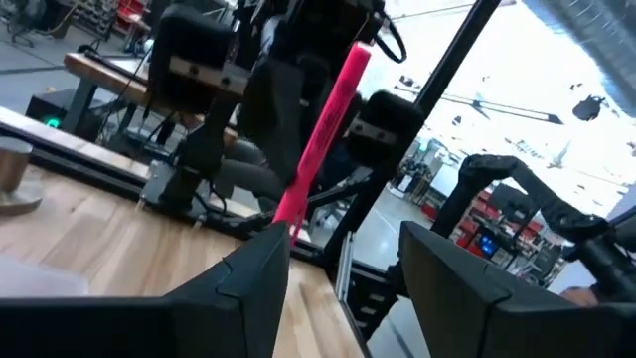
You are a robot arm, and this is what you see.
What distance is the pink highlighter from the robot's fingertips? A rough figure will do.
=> 6 cm
